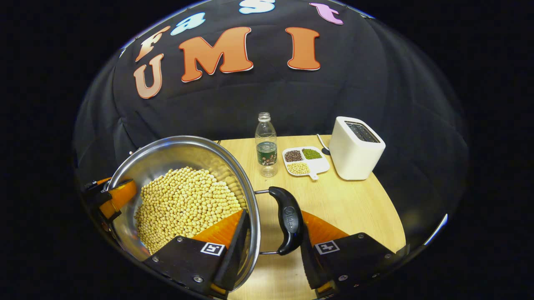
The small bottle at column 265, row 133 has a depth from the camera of 33.9 cm.
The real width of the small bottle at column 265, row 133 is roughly 5.4 cm.
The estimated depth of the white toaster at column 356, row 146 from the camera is 30.5 cm.
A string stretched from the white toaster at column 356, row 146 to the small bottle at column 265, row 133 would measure 25.2 cm.
